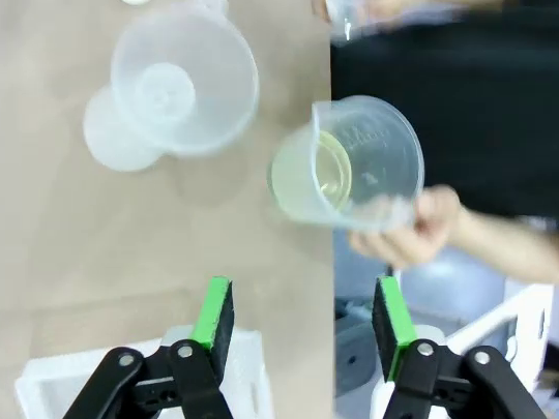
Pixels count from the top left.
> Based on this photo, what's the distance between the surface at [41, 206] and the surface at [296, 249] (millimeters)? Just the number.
350
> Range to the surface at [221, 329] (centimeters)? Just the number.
12.0
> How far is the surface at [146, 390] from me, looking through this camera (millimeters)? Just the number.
91
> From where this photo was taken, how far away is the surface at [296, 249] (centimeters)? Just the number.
54.5
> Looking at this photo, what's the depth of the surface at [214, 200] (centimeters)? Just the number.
47.3
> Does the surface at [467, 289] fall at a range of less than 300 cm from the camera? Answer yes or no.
yes
